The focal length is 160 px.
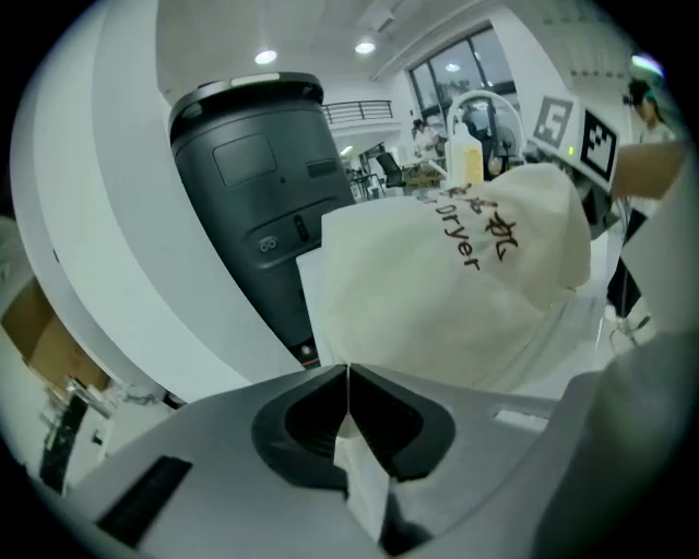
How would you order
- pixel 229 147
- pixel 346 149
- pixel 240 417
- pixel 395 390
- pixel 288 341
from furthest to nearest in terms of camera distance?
pixel 346 149 → pixel 288 341 → pixel 229 147 → pixel 395 390 → pixel 240 417

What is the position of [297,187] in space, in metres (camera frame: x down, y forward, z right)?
(-0.285, 0.445, -0.153)

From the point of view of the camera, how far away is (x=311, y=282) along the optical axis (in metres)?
0.290

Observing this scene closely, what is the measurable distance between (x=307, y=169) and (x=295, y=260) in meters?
0.288

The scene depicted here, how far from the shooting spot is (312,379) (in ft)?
0.269

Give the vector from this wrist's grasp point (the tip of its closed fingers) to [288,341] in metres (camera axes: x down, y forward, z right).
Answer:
(0.174, 0.482, -0.237)

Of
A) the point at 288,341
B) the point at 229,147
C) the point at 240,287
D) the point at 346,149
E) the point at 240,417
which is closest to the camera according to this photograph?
the point at 240,417

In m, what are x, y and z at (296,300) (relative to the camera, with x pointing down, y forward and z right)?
(0.066, 0.553, -0.180)

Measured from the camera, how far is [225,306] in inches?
12.34

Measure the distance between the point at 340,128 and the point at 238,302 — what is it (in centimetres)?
608.8

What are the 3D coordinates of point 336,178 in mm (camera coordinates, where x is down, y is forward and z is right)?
(-357, 515, -40)

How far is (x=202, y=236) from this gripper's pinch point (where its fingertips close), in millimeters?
434

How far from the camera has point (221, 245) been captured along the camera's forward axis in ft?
1.304

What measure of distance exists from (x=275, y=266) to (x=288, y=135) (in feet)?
1.318

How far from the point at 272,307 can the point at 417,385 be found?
0.536m

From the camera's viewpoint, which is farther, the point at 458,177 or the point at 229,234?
the point at 229,234

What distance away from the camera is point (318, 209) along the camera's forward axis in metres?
0.504

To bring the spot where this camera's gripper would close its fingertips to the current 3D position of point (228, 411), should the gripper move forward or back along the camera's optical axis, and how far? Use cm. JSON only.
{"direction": "back", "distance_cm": 6.4}

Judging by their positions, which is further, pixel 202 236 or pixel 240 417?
pixel 202 236

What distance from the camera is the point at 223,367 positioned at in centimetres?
23.5

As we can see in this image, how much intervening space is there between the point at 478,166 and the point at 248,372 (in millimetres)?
756

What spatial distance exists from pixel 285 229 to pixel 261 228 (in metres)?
0.071

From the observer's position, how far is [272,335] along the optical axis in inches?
19.65

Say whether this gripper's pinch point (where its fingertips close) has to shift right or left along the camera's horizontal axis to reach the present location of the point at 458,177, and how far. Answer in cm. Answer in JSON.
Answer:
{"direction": "right", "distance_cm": 28.3}

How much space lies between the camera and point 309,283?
28.8cm

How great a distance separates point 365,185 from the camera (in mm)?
4499

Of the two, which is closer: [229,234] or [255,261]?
[229,234]
